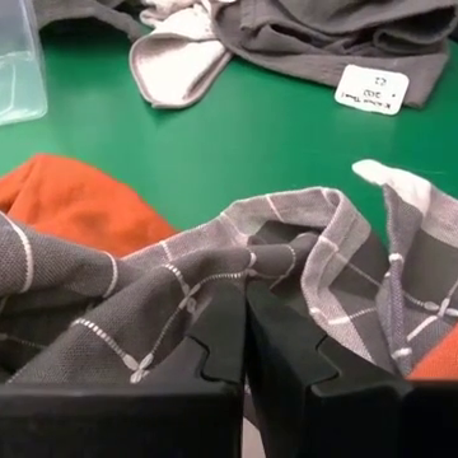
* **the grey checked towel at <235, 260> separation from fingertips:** 5 centimetres
